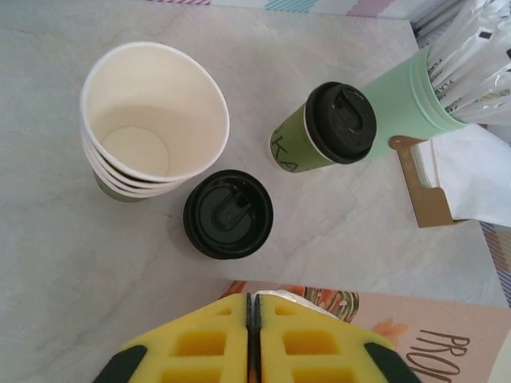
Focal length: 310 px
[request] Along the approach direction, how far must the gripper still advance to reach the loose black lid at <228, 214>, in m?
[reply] 0.22 metres
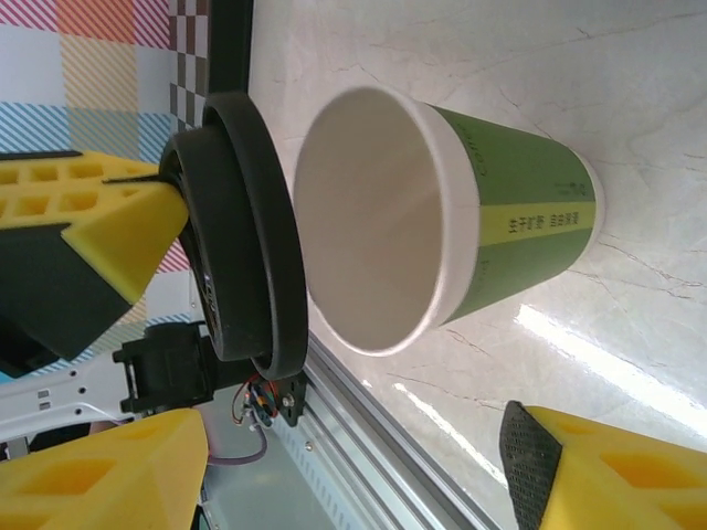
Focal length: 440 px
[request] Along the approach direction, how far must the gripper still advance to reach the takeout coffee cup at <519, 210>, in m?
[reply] 0.06 metres
